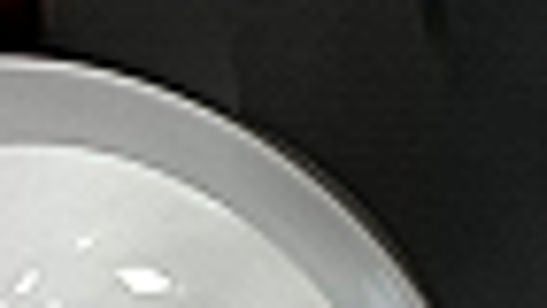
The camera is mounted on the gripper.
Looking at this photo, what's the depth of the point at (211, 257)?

14.5 centimeters

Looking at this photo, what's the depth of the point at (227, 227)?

14.1 centimeters

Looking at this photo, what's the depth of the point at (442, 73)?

39.7 centimeters

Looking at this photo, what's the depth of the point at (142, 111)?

13.5 centimeters

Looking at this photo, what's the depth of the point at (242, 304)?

14.5 centimeters

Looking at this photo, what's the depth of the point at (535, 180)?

37.6 centimeters

